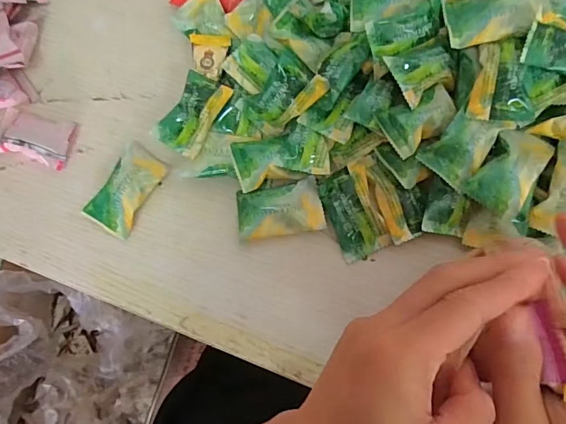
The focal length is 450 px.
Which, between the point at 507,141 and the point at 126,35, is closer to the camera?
the point at 507,141

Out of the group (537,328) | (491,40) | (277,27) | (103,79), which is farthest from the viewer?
(103,79)

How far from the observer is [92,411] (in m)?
0.701

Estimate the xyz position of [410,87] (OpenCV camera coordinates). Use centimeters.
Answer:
(8.8, -8.6, 30.8)

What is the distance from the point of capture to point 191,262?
13.44 inches

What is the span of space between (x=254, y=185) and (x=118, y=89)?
0.501 ft

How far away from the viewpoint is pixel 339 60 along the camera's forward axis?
32.9 cm

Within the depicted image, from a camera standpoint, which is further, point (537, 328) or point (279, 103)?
point (279, 103)

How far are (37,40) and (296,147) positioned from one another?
0.819 feet

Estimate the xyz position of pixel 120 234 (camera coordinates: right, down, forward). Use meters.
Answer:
(-0.126, 0.018, 0.346)

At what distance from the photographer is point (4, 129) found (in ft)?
1.178

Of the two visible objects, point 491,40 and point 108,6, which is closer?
point 491,40

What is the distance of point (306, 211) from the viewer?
329mm

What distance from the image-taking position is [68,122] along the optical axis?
36.6 cm

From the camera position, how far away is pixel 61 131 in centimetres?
36.0

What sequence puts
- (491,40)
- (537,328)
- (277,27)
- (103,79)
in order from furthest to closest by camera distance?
(103,79), (277,27), (491,40), (537,328)

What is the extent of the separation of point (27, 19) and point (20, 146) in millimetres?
119

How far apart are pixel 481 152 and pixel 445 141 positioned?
27mm

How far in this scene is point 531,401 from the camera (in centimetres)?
19.4

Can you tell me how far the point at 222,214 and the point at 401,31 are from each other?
0.187m

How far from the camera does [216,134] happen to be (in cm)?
34.6

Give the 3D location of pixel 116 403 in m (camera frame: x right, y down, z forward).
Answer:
(-0.253, 0.292, 0.678)

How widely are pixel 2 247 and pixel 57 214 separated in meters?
0.051
